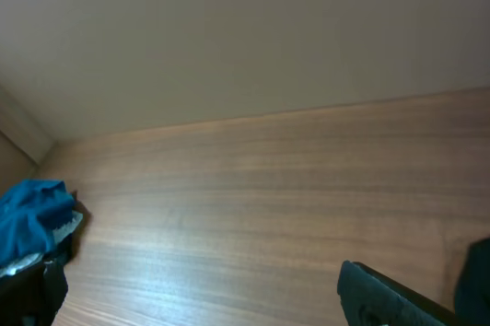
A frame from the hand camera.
**How far forward of the tool tip is the dark cloth at pixel column 477, row 286, along the tool axis (centimetres)? Roughly is fine. Don't use digits.**
Nineteen centimetres.

**Is the dark cloth at pixel column 477, row 286 left or right of the gripper, and by how much (centimetres)? Roughly is fine. Don't use digits.**
Thirty-three centimetres to the right.

**In the wrist cam view, is the dark cloth at pixel column 477, row 286 up or down from where the gripper points, and by how much (centimetres)? Roughly is fine. Don't use digits.**
Twenty-one centimetres down.

